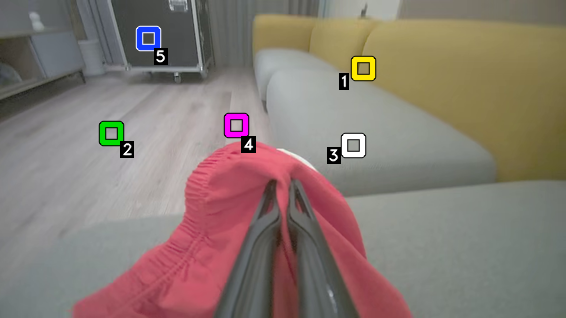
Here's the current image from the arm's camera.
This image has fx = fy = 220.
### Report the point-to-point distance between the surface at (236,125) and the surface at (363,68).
Roughly 0.89 m

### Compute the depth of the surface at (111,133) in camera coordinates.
Roughly 1.25 m

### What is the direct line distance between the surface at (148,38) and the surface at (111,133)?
Roughly 1.19 m

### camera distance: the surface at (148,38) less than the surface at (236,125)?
No

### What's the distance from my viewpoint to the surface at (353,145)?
Roughly 0.55 m

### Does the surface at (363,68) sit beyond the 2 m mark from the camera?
No

